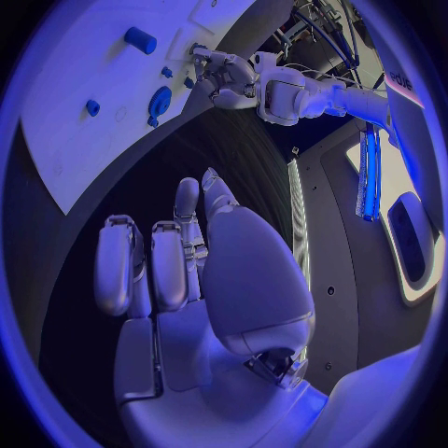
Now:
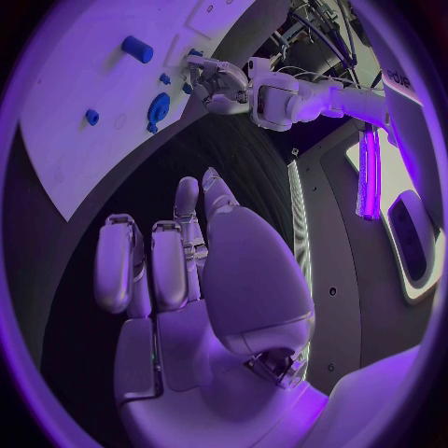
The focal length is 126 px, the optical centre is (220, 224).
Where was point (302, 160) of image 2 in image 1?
[303, 159]
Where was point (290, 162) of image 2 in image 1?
[290, 161]
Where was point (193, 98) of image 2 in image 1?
[195, 93]
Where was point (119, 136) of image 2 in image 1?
[119, 129]
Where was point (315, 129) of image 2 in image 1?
[317, 128]
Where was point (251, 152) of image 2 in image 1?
[252, 150]
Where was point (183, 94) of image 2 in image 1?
[184, 89]
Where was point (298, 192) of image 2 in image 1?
[297, 192]
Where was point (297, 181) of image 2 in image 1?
[297, 180]
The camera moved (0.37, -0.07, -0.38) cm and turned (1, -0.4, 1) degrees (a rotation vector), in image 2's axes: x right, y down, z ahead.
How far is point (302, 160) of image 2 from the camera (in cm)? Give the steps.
Same point in image 1: (303, 159)
Lens distortion: too large to triangulate
Depth by eye ≈ 250.2 cm
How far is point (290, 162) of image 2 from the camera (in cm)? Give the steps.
Same point in image 1: (290, 161)
Lens distortion: too large to triangulate
Depth by eye ≈ 288.8 cm
